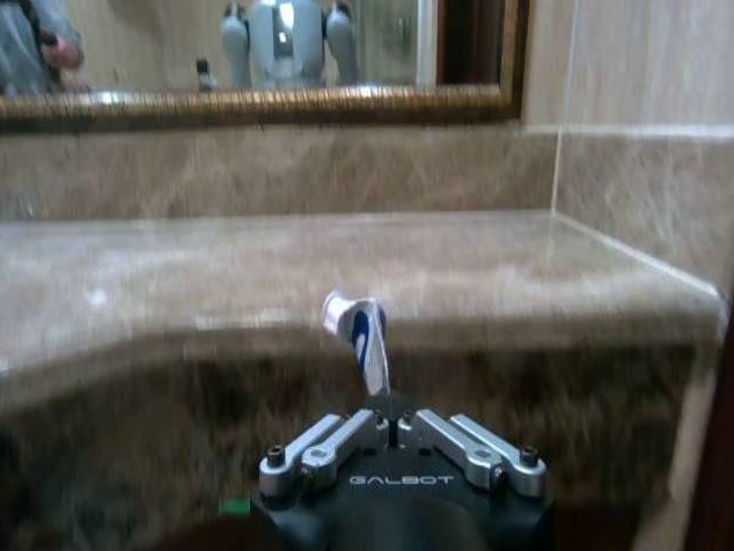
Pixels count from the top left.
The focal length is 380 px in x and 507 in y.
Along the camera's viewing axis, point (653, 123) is 0.479 m out.
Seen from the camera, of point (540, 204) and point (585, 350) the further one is point (540, 204).
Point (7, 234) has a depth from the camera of 0.682 m.
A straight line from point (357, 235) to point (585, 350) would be 0.354 m long.
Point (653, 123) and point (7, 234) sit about 1.046 m from each other.
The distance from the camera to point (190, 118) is 0.701 m.
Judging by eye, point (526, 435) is 0.430 m from the camera.
